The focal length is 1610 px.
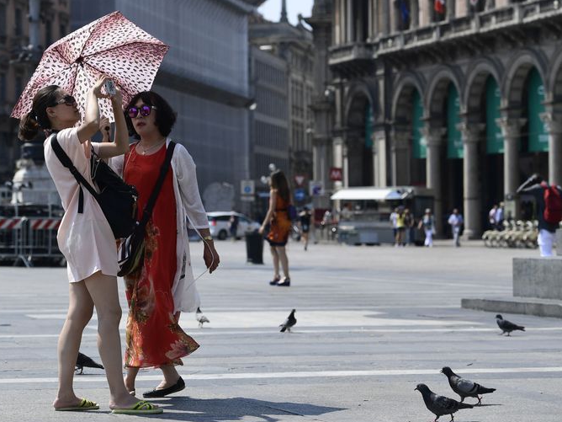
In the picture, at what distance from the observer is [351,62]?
7609cm

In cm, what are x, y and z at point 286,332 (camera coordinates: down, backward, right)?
(109, -1449, 5)

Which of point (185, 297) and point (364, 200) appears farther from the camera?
point (364, 200)

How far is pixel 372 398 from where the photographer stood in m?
9.33

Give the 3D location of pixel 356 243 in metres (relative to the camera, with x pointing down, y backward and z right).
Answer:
(1.34, -65.64, 3.08)

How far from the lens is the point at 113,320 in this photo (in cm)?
881

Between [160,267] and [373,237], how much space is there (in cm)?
5538

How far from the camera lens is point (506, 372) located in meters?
10.8

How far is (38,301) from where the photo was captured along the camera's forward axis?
792 inches

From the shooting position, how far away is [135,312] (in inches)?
367

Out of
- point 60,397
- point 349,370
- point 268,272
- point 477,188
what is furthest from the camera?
point 477,188

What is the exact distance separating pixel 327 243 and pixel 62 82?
59.9 metres

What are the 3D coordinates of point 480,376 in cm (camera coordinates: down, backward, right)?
(108, -1056, 131)

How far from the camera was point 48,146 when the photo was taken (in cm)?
887

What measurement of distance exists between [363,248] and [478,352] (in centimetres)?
4442

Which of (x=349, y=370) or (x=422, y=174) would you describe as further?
(x=422, y=174)

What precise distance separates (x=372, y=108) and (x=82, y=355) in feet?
214

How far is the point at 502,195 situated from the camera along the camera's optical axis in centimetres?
6975

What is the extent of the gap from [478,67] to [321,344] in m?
52.3

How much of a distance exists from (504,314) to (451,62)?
50.6 meters

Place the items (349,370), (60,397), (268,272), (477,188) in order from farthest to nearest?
(477,188) → (268,272) → (349,370) → (60,397)

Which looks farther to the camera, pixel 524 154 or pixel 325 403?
pixel 524 154

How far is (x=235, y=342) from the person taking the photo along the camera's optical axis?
13.4 m
